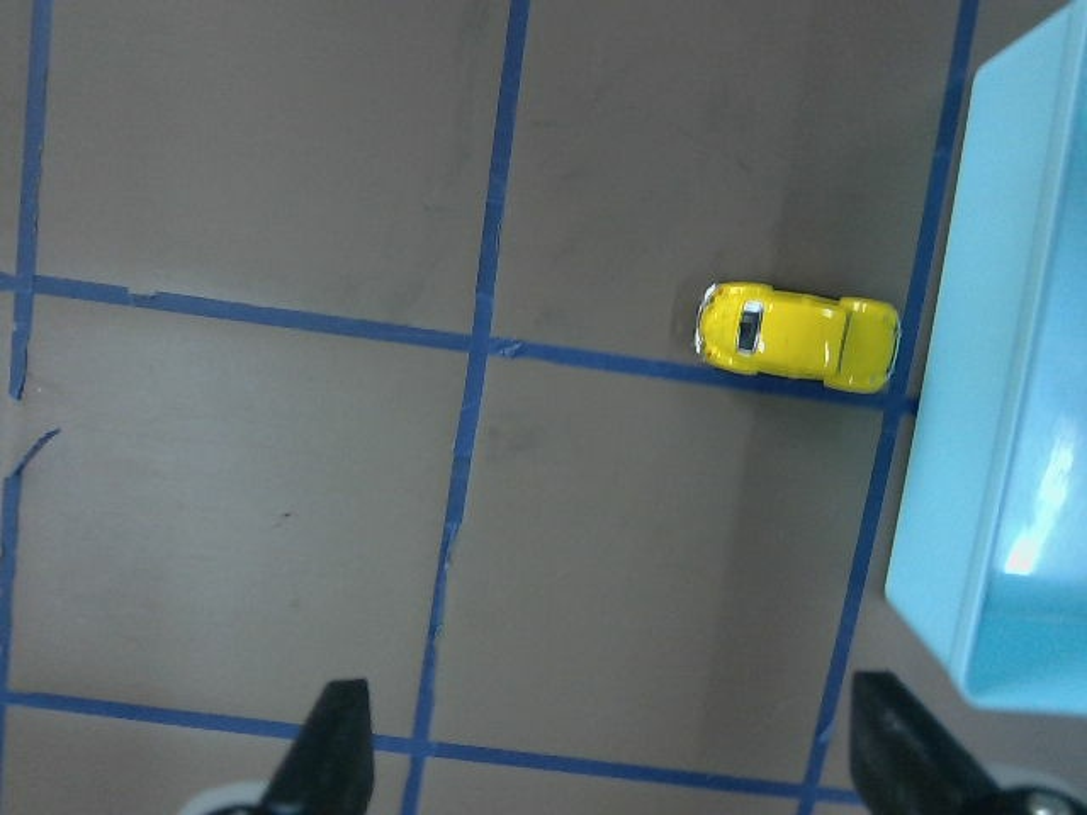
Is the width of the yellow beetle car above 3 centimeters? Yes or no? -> Yes.
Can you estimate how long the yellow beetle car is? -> About 10.8 centimeters.
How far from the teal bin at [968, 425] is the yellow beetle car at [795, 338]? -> About 9.3 centimeters.
